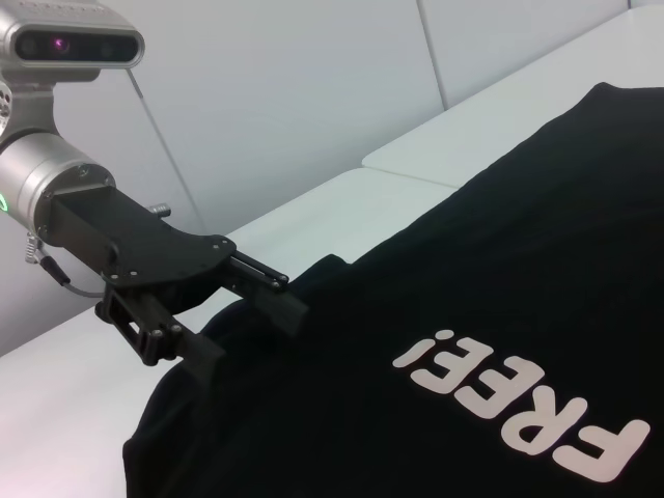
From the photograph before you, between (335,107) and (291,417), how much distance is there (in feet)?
1.681

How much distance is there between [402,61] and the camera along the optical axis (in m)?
0.868

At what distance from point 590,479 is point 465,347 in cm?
13.4

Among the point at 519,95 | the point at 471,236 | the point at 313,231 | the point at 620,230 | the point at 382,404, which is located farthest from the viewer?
the point at 519,95

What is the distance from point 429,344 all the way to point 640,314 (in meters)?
0.137

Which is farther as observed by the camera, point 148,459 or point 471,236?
point 471,236

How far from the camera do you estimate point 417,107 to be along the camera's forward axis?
89.8 centimetres

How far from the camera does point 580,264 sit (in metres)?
0.470

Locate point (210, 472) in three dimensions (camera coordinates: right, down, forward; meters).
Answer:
(-0.082, 0.143, 0.408)

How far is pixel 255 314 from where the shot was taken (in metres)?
0.552

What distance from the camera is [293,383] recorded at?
0.458m

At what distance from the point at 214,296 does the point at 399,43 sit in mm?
449

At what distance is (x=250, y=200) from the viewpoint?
2.677 feet

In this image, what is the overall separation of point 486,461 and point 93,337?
45.0 centimetres

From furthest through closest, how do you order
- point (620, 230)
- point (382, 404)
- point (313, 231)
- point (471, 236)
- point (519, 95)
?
point (519, 95), point (313, 231), point (471, 236), point (620, 230), point (382, 404)

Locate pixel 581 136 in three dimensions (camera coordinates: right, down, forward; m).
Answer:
(0.256, -0.121, 0.668)

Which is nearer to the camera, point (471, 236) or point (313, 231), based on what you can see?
point (471, 236)

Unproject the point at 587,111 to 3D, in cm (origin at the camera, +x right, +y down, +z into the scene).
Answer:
(28.2, -15.8, 71.8)

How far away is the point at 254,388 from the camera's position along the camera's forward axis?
467 millimetres

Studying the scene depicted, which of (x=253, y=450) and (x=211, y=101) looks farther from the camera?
(x=211, y=101)

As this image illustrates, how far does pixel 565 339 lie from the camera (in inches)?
15.96

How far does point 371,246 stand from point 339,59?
32.6 cm

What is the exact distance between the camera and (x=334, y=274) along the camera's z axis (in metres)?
0.568
